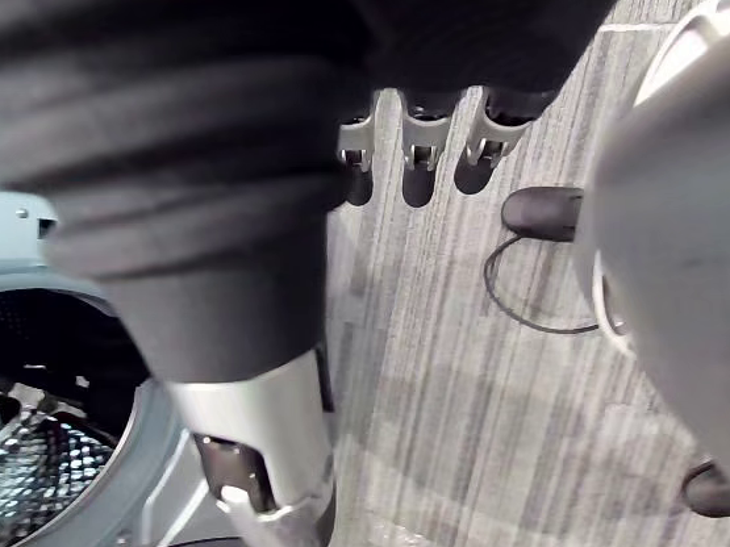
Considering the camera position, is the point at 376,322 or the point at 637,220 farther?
the point at 376,322

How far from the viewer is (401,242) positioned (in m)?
0.627

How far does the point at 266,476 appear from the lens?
6.4 centimetres

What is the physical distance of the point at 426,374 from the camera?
2.016 feet

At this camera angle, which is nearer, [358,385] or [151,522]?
[151,522]

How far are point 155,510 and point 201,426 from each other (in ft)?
1.600

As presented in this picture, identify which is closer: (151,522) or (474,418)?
(151,522)

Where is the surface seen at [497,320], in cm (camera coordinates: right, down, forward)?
(19.3, 6.8, 57.2)

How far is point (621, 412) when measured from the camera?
0.515 meters

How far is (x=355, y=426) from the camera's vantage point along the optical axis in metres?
0.667

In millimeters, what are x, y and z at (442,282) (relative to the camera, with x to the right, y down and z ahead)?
(118, 13, 603)

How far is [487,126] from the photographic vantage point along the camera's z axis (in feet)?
0.449

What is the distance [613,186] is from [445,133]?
0.195 ft

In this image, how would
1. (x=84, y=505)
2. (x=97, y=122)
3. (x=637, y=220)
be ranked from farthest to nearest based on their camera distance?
(x=84, y=505), (x=637, y=220), (x=97, y=122)

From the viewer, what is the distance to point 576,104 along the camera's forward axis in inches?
20.88

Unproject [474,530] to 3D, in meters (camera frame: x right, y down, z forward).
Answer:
(0.170, 0.399, 0.589)

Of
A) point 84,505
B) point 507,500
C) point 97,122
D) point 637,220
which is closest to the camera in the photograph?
point 97,122

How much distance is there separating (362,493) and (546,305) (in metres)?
0.440

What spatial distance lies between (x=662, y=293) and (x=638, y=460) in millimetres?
522

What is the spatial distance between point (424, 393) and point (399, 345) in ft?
0.282

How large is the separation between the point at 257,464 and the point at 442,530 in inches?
26.79

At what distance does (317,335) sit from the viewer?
0.202 feet

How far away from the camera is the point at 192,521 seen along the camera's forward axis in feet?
1.501
